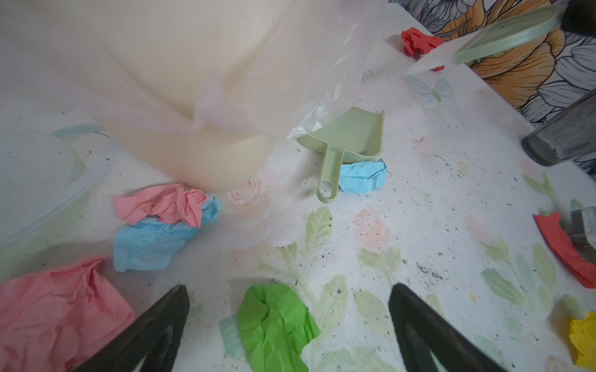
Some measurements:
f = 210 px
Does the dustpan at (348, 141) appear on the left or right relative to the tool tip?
Right.
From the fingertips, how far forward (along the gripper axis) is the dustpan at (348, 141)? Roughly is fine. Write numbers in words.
Twenty-three centimetres.
